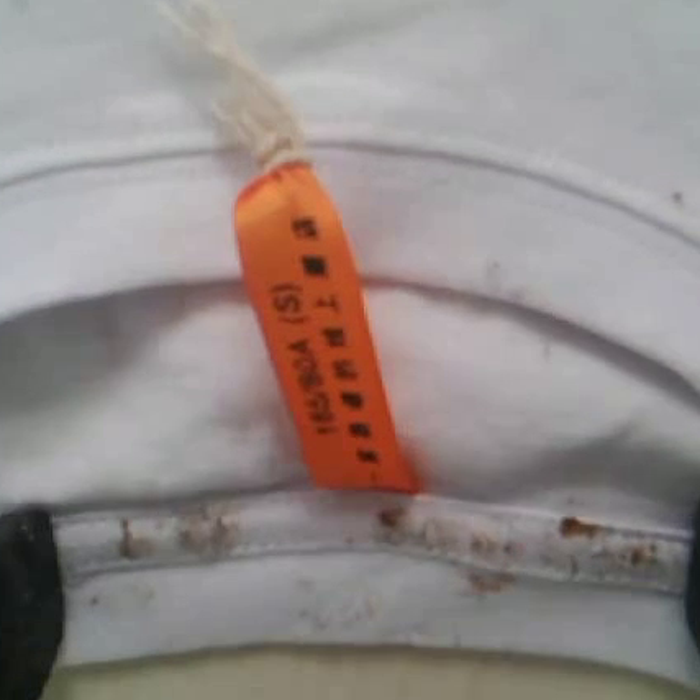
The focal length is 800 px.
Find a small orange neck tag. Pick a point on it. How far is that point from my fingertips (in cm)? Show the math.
Where the fingertips would meet: at (376, 564), depth ≈ 12.0 cm
Small orange neck tag: at (297, 263), depth ≈ 10.8 cm
Forward = object depth - fingertip depth = 10.8 - 12.0 = -1.2 cm
Right of the fingertips ≈ -1.1 cm
Down from the fingertips ≈ -4.3 cm
Distance = sqrt(forward^2 + right^2 + down^2) = sqrt((-1.2)^2 + (-1.1)^2 + (-4.3)^2) = 4.6 cm
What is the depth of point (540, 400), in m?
0.117
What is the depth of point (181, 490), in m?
0.123
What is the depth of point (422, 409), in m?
0.119
